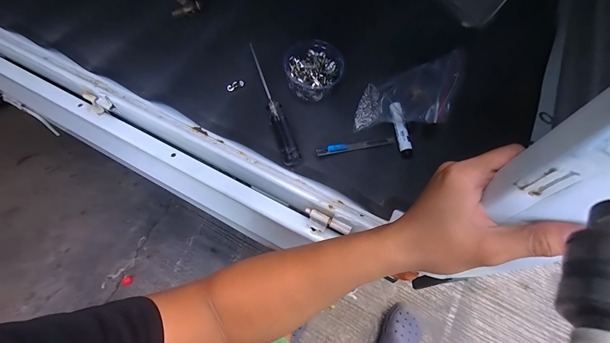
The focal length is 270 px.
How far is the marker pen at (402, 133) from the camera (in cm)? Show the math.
Edges: (394, 102), (408, 158)
Real span parallel to the image plane ~ 8.7 cm
Span in the image = sqrt((408 - 394)**2 + (158 - 102)**2) = 58 px
Depth = focal length * real span / span in the image = 270 * 8.7 / 58 = 40.5 cm
